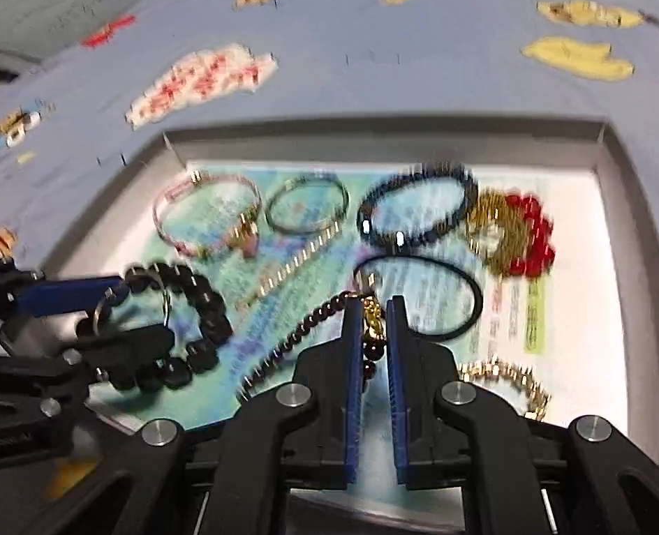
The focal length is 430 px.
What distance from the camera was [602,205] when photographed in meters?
0.185

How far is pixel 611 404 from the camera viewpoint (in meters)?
0.127

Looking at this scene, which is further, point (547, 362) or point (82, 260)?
point (82, 260)

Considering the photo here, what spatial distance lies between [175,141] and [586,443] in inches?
11.95

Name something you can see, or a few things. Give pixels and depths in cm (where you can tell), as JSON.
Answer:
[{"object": "grey tray", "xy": [631, 239], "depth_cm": 15.0}, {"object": "gold chain", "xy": [508, 373]}, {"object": "dark purple bead bracelet", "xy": [299, 337]}]

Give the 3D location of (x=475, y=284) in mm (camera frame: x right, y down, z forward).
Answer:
(63, 9, 180)

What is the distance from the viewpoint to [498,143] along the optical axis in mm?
212

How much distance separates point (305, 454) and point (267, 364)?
4.37 inches

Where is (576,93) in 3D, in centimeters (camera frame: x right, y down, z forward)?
(17.9, -12.3, 25.5)

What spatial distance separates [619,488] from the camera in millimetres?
51

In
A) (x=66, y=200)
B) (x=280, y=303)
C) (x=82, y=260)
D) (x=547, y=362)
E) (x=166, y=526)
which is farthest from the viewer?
(x=66, y=200)

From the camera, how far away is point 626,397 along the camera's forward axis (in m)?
0.126

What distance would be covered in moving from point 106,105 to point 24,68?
41.7 cm

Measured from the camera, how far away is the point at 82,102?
446 mm

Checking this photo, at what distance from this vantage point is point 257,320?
198 mm

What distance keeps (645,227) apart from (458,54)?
254 mm

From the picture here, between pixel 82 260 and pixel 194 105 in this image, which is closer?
pixel 82 260

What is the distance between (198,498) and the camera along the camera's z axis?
0.233 ft
